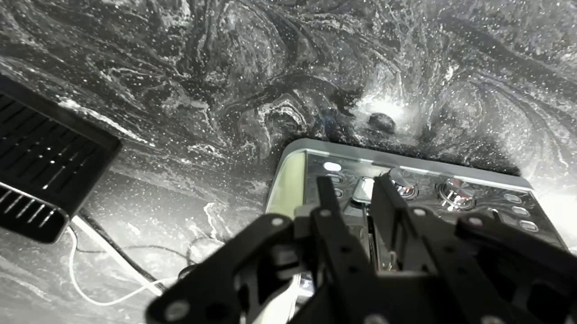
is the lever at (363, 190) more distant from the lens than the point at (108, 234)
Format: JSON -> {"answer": false}
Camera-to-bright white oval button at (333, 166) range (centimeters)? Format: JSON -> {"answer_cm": 31.8}
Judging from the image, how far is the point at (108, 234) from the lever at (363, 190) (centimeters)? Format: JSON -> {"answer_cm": 39.4}
